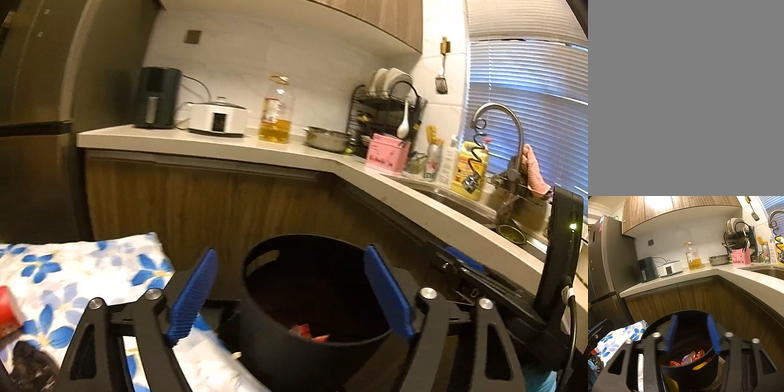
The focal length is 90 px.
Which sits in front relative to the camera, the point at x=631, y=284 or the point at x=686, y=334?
the point at x=686, y=334
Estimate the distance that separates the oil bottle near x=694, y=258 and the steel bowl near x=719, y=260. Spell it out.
two hundred eighty-two millimetres
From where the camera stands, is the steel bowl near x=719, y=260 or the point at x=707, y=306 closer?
the point at x=707, y=306
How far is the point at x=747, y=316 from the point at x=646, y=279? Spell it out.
one thousand fifty-three millimetres
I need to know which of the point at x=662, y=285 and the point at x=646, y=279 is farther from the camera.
the point at x=646, y=279
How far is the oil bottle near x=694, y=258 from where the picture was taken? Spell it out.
nine hundred ninety-three millimetres
